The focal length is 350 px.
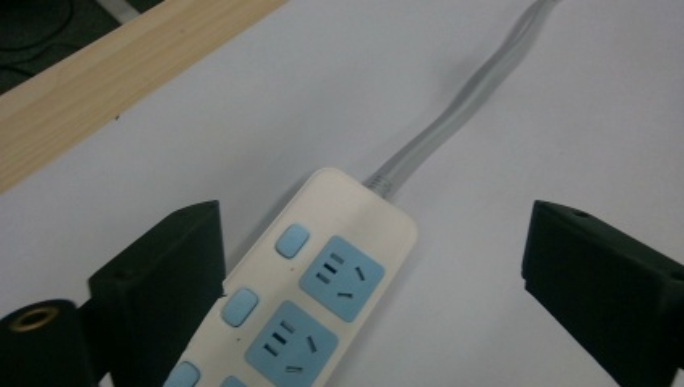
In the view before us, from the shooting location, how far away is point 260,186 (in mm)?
231

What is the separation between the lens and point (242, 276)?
0.591 feet

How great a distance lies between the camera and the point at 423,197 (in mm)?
234

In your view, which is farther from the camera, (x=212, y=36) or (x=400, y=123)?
(x=212, y=36)

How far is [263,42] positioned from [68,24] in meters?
1.211

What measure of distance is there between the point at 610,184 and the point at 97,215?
345mm

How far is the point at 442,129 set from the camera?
0.254m

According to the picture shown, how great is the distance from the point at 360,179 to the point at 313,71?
3.77 inches

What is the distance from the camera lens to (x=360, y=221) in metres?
0.194

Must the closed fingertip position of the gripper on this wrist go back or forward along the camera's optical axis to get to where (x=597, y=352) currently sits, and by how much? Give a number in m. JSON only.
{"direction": "back", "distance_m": 0.039}

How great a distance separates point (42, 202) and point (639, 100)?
0.435 metres

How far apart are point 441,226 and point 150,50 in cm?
27.4

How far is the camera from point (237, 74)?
0.262 meters

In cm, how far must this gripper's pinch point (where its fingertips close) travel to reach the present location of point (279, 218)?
9.2

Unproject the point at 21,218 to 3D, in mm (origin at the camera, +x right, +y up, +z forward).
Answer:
(-197, -16, 214)

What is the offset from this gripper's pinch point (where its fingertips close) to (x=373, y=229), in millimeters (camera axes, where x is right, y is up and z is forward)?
(8, -14, 81)

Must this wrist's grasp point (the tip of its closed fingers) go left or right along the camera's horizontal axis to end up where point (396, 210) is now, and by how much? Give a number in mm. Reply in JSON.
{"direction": "right", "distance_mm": 21}

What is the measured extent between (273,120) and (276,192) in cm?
5.6

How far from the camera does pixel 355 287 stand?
0.181 metres

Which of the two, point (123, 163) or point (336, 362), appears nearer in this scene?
point (336, 362)

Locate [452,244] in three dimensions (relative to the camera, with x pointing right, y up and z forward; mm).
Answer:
(71, -33, 222)

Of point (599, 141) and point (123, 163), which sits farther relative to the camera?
point (599, 141)

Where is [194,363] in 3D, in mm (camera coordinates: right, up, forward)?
(-69, -81, 164)

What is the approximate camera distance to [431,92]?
0.872 ft

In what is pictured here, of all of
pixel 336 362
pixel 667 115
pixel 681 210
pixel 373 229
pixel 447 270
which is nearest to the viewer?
pixel 336 362

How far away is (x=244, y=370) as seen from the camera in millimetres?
164

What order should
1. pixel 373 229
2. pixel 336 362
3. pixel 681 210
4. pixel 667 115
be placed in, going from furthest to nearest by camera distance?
pixel 667 115, pixel 681 210, pixel 373 229, pixel 336 362
